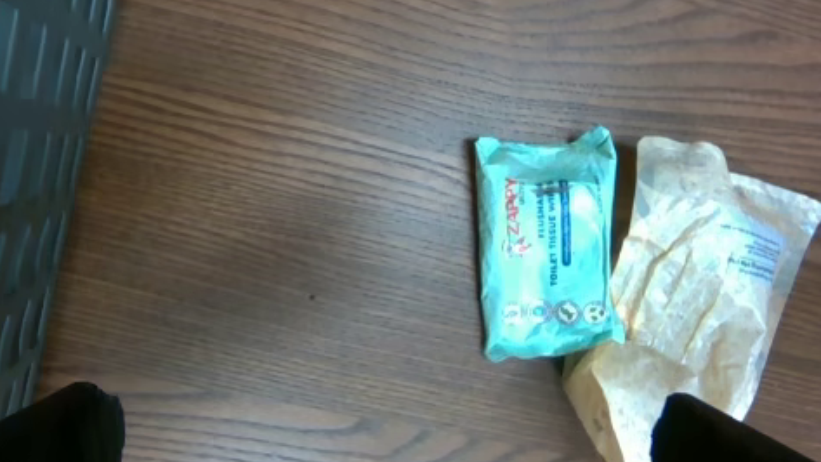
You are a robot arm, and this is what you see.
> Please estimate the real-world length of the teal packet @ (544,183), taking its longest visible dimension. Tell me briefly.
Probably 119 millimeters.
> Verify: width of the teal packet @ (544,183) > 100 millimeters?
No.
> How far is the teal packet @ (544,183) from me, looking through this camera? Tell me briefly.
Close to 306 millimeters.
